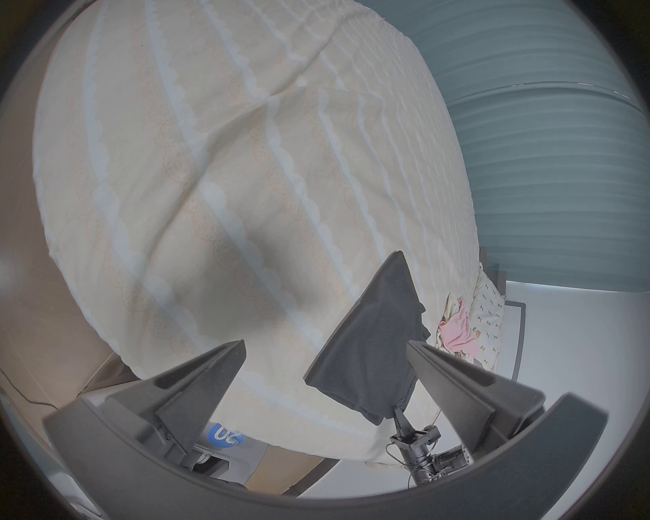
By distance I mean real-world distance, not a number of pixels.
pixel <269, 157>–pixel <388, 348> distance:
0.308 metres.
camera depth of pixel <269, 157>:
0.141 metres.
camera range to pixel <324, 223>:
0.188 metres.
distance from camera to pixel <228, 311>:
0.129 metres.
farther object (pixel <398, 143> | pixel <362, 289>):
Pixel <398, 143>.
camera depth of pixel <388, 348>:
0.261 metres.
dist pixel <324, 223> to pixel <398, 143>:
0.249 metres.
pixel <248, 330> z-depth:
0.140 metres.
